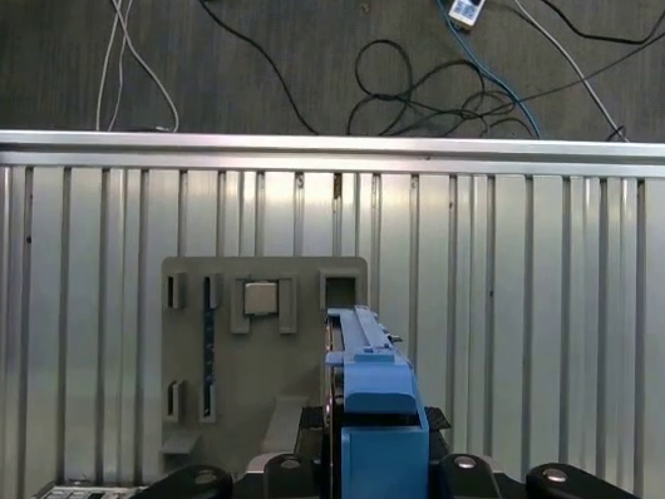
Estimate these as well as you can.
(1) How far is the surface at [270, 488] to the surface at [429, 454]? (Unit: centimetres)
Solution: 4.4 centimetres.
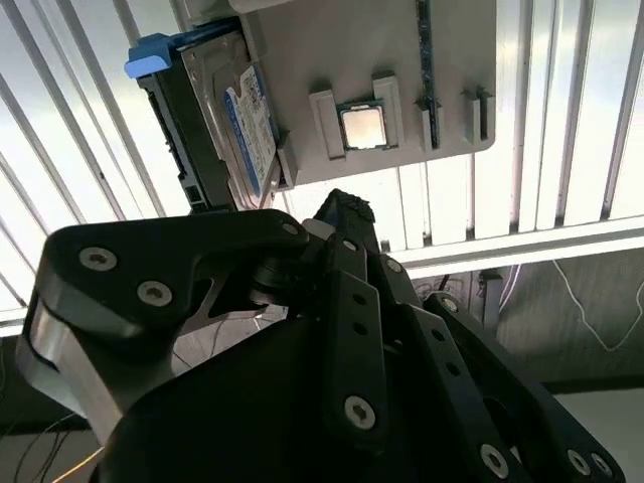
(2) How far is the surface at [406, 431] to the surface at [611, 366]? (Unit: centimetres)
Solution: 202.0 centimetres.
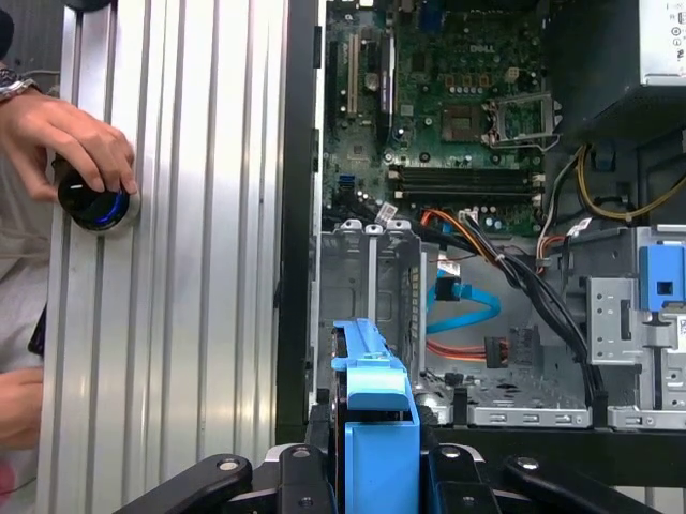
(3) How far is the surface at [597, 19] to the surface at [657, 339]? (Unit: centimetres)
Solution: 27.5 centimetres.
